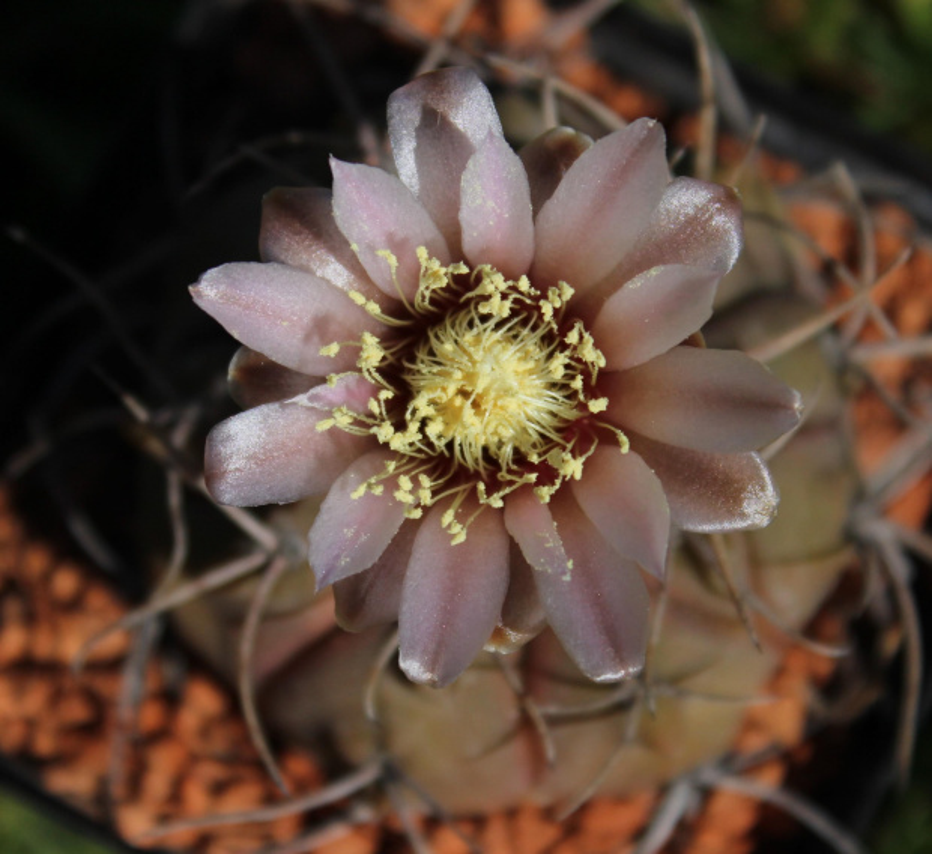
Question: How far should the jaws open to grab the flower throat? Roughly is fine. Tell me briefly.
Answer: Best guess: 1 inch.

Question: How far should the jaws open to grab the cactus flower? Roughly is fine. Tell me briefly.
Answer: Best guess: 2 inches.

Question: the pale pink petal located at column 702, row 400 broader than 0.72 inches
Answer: No

